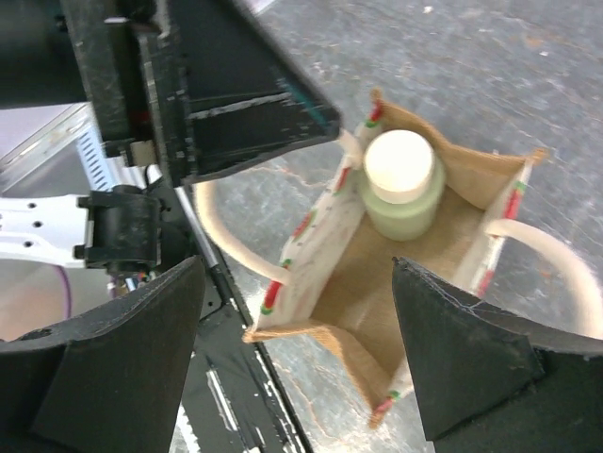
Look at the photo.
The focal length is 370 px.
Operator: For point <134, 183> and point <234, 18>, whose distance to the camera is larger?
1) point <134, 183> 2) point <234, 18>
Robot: 1
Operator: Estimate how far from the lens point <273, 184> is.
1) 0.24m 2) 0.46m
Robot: 2
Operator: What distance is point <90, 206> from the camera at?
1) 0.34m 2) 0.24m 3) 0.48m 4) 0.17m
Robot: 1
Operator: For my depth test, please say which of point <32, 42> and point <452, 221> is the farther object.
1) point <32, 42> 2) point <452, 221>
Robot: 2
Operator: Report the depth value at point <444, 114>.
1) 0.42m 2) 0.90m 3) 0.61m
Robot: 1
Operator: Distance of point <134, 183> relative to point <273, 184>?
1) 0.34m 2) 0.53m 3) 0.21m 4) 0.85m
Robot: 3
